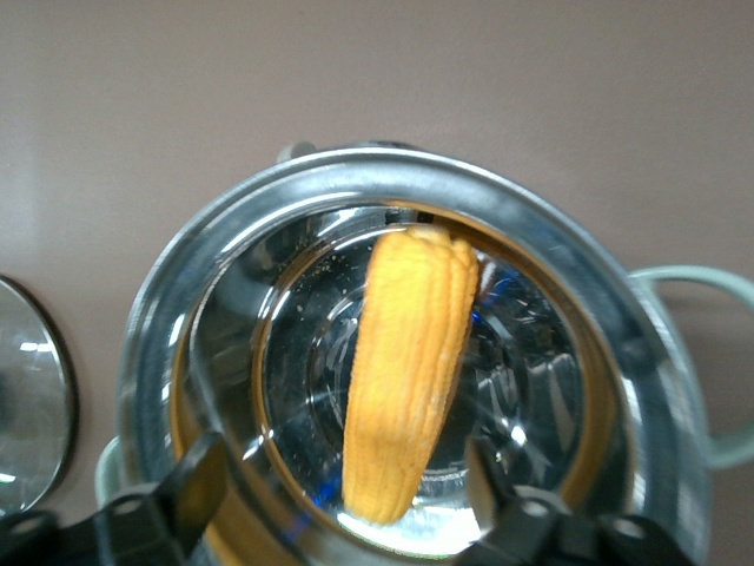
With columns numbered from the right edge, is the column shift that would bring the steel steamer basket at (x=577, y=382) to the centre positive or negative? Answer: positive
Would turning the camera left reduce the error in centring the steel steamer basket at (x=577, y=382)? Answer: no
